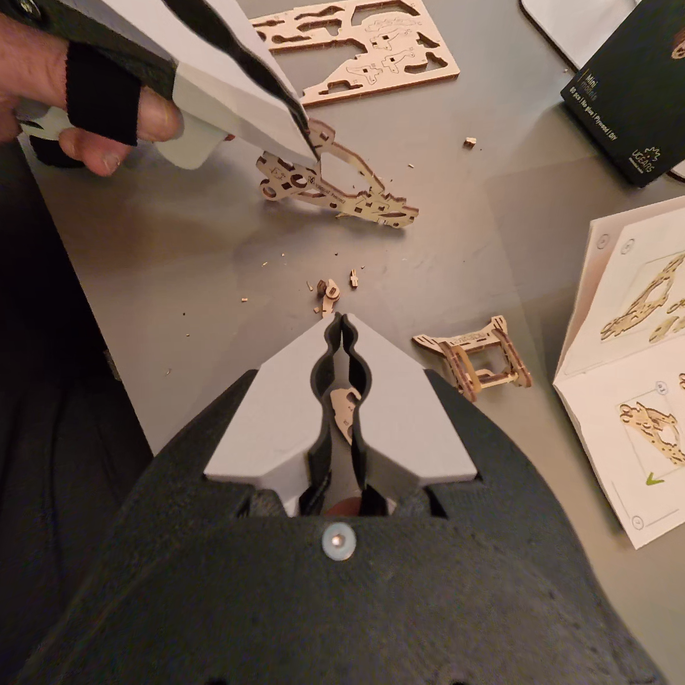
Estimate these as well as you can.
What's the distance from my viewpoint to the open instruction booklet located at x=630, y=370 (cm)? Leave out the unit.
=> 17
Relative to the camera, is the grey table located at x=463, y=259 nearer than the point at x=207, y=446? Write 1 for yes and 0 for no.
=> 0
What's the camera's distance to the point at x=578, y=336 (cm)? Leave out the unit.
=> 14
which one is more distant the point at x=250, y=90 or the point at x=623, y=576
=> point at x=623, y=576
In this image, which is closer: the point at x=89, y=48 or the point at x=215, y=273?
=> point at x=89, y=48
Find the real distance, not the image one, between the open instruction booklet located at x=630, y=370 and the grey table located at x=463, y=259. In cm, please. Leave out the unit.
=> 12
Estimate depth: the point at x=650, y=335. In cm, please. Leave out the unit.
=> 17
